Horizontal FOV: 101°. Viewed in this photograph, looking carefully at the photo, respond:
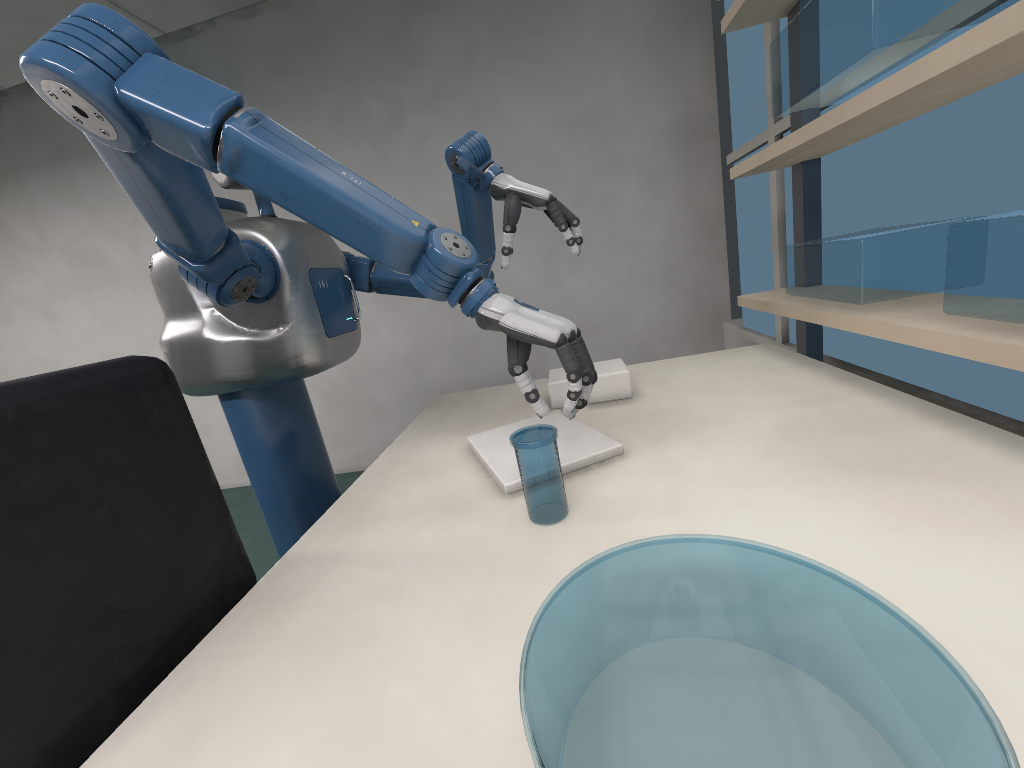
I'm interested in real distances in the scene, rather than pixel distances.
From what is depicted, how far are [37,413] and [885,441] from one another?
115.1 cm

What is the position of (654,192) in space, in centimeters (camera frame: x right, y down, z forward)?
(85.6, -115.0, 253.7)

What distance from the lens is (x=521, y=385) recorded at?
26.39 inches

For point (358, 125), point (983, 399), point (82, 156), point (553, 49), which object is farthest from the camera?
point (82, 156)

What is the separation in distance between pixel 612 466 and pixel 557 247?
2157 millimetres

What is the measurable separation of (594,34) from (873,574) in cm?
288.1

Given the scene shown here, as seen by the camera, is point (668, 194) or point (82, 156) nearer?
point (668, 194)

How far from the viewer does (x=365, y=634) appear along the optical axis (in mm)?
505

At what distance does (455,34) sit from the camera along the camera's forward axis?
95.92 inches

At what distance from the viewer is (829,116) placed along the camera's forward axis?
834mm

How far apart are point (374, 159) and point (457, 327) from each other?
1167 millimetres

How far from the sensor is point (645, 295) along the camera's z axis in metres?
2.70

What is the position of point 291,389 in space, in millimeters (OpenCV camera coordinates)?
(-676, 17, 1296)

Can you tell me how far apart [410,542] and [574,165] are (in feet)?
8.21

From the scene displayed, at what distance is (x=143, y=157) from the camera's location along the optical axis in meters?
0.56

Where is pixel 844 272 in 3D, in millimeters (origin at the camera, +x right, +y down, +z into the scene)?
(1057, -354, 1342)

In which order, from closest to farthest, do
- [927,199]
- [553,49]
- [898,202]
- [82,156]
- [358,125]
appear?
[927,199], [898,202], [553,49], [358,125], [82,156]

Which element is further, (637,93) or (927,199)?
(637,93)

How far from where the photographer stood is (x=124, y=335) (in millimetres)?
3217

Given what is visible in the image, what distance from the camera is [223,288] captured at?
0.88m

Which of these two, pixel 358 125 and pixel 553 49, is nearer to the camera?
pixel 553 49

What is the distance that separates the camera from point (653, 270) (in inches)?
104.53

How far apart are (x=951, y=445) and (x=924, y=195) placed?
0.73 m
